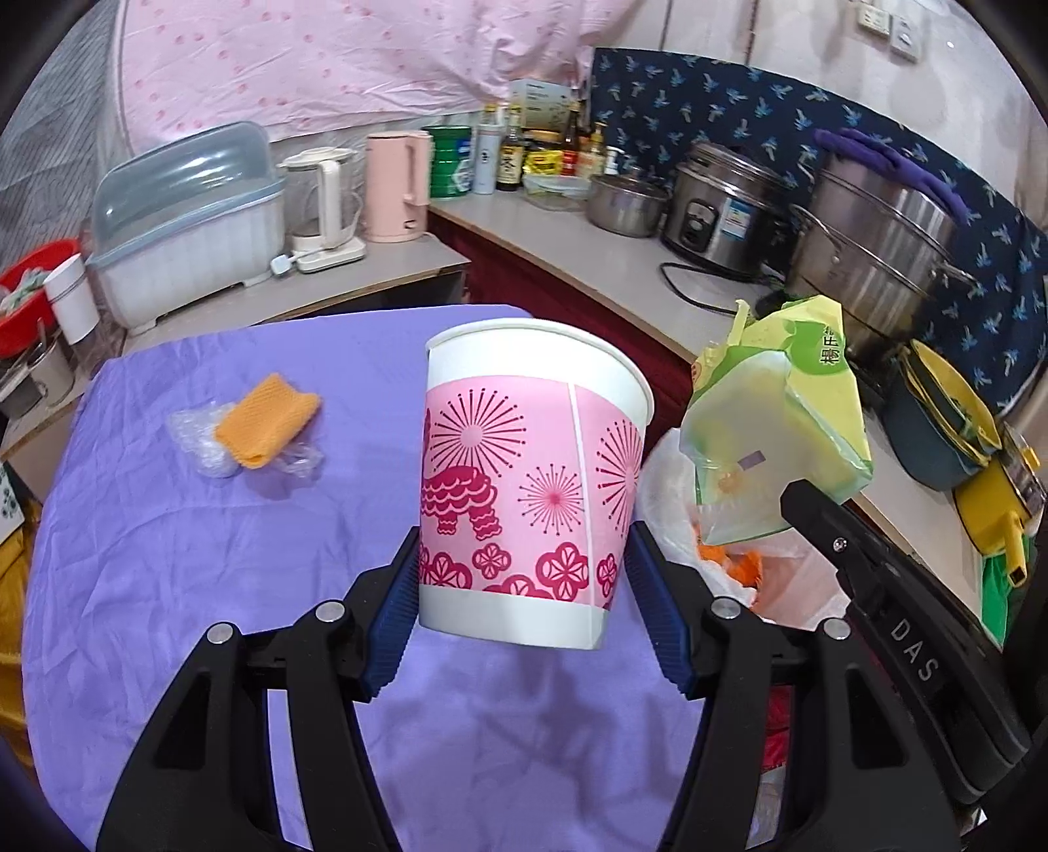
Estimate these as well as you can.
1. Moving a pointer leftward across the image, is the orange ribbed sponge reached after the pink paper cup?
yes
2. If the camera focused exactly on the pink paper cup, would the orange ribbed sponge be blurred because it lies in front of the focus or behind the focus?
behind the focus
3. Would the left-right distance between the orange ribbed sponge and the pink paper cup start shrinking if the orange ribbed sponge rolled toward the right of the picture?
yes
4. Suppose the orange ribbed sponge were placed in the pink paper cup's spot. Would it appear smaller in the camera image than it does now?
no
